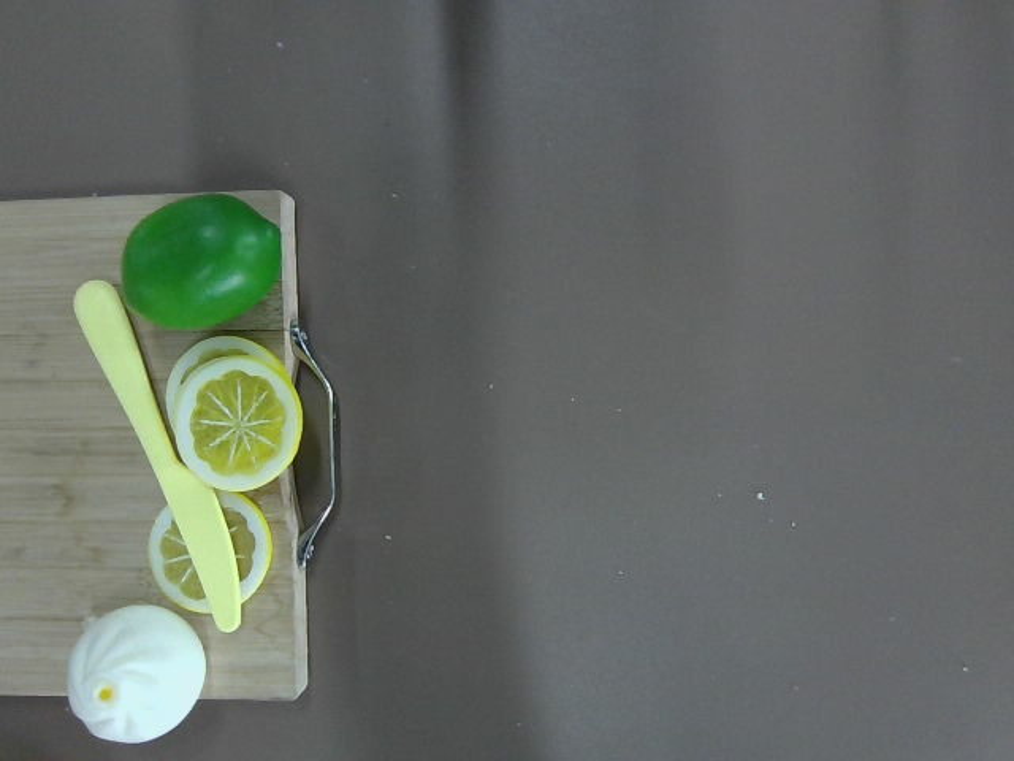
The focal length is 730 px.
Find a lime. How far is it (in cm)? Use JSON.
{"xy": [202, 259], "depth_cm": 29.4}
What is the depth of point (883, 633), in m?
0.340
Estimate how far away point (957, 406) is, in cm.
33.5
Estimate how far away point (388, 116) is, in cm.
34.9
